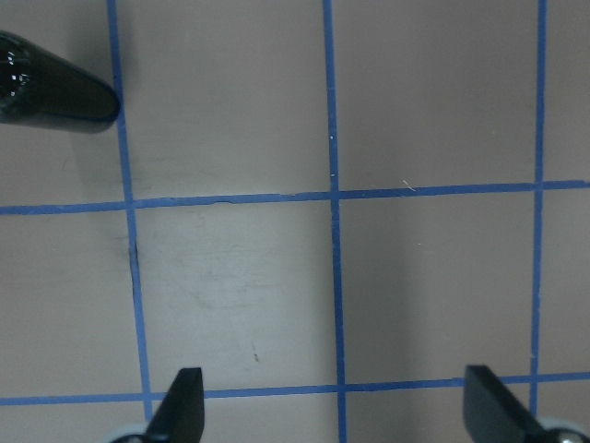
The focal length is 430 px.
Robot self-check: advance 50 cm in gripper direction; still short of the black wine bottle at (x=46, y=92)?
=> no
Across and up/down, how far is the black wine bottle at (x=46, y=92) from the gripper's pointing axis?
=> left: 21.5 cm, up: 14.3 cm
